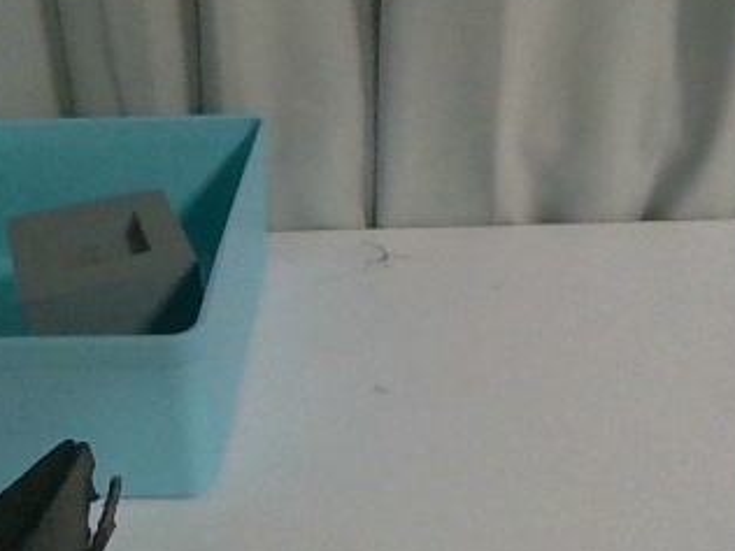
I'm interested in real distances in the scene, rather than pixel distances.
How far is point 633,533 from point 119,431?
238 millimetres

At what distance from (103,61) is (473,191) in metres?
0.26

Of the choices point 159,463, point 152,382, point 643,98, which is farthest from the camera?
point 643,98

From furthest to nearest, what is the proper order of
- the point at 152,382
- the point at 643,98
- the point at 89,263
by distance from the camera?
1. the point at 643,98
2. the point at 89,263
3. the point at 152,382

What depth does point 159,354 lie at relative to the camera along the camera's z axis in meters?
0.39

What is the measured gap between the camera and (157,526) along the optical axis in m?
0.44

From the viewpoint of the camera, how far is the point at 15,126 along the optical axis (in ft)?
1.91

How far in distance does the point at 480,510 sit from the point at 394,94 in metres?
0.28

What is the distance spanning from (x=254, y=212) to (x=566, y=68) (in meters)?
0.23

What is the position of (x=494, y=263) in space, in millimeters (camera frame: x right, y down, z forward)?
(84, -8, 619)

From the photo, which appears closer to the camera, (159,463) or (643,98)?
(159,463)

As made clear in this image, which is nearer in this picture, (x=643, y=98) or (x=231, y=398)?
(x=231, y=398)

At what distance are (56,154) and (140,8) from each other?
0.11 metres

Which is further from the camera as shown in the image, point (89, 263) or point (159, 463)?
point (89, 263)

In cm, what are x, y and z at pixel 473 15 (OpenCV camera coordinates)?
(6.4, -15.8, 55.6)

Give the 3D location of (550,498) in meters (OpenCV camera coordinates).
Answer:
(0.087, 0.106, 0.446)

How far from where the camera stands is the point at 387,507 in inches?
17.49

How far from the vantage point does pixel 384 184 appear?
2.107ft

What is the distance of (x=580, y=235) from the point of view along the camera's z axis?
25.52 inches

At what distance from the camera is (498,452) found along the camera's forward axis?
18.66 inches

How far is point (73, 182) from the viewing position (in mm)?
602

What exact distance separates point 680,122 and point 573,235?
10.6 cm

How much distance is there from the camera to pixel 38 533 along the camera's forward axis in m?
0.08
